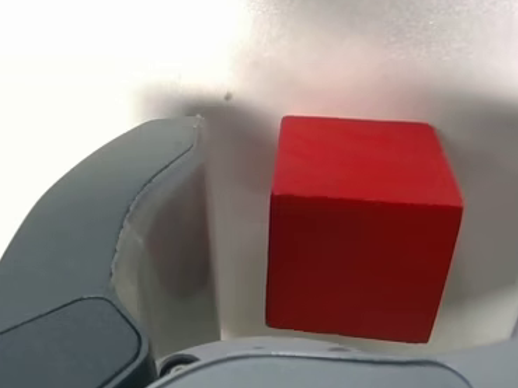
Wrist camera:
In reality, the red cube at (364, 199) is 4 centimetres wide.
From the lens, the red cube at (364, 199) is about 11 centimetres away.
